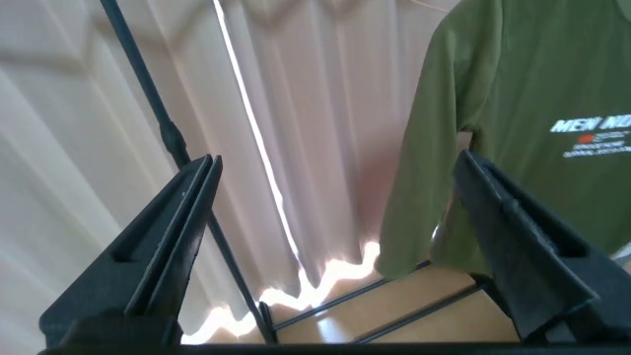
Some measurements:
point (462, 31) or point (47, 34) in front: Point (462, 31)
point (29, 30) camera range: 54 cm
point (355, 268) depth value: 120 cm
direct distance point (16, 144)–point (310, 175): 64 cm
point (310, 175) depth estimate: 91 cm
